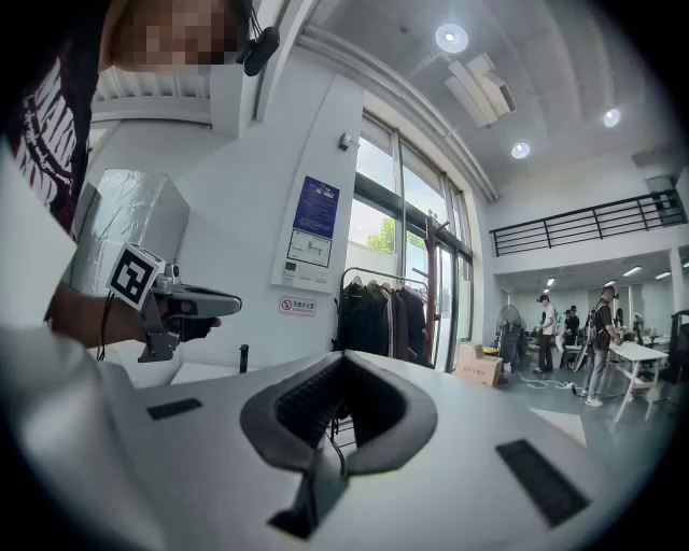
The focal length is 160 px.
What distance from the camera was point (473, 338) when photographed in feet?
9.617

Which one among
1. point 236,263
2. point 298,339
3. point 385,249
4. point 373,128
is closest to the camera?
point 236,263

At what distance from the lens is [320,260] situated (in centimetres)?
111.2

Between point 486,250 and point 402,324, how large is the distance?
3950 mm

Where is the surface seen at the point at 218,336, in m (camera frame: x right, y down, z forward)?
(-0.749, 0.373, 0.789)

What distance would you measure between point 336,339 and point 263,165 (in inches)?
53.35

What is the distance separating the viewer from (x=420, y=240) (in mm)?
2344

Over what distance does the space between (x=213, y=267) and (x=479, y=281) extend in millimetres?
4467

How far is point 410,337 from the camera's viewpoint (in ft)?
3.703

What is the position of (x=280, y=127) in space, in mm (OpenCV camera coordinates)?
(-540, -1239, 1050)

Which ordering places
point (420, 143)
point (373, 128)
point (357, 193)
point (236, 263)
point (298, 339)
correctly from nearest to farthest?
point (236, 263), point (298, 339), point (357, 193), point (373, 128), point (420, 143)

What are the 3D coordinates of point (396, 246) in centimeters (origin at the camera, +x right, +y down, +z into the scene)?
(67.7, -34.3, 202.6)

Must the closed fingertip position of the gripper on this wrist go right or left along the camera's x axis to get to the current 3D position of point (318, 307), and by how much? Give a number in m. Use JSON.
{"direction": "left", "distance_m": 0.172}

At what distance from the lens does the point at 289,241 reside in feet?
3.342

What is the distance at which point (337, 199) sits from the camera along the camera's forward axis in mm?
1231

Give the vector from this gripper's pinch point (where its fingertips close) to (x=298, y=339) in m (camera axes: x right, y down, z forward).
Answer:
(-0.294, 0.385, 0.908)

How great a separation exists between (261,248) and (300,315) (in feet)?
1.666

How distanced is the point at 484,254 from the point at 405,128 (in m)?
3.307

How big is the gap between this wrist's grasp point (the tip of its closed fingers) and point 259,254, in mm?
1003

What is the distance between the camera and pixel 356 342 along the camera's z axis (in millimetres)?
1007

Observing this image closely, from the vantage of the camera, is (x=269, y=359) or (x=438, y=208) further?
(x=438, y=208)

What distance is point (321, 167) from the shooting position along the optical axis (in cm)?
118.8

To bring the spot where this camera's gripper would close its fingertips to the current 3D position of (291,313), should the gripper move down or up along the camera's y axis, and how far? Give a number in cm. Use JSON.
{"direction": "down", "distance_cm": 20.8}

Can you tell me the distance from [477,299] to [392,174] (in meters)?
3.198

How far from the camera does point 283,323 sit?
3.223 ft

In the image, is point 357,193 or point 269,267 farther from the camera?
point 357,193

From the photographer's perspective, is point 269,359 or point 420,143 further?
point 420,143
